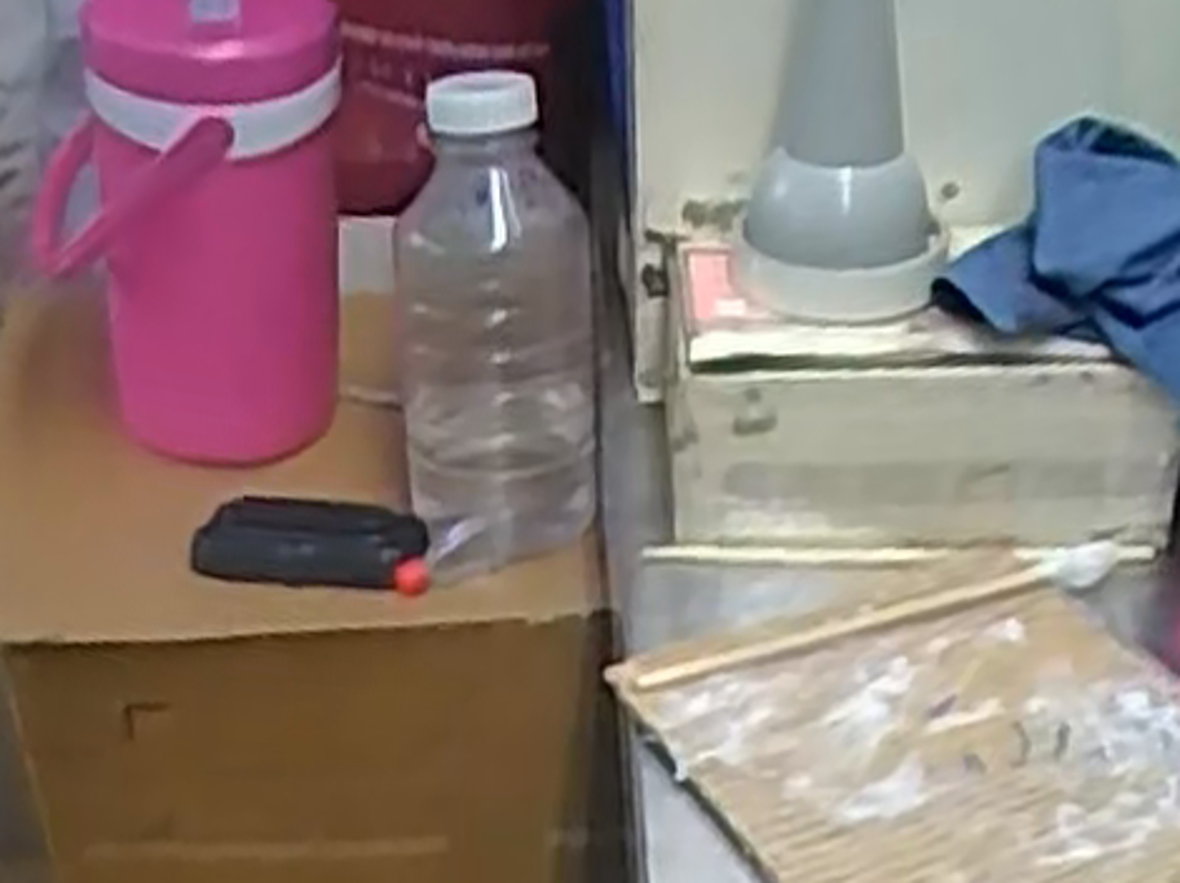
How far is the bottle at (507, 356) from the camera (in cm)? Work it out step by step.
Endpoints: (484, 70), (497, 569)
Actual size ≈ 22.6 cm
Size in pixels = √((497 − 484)² + (569 − 70)²) = 499 px
Focal length ≈ 1860 px
Distance from the camera = focal length × actual size ÷ size in pixels = 1860 × 22.6 ÷ 499 = 84.2 cm
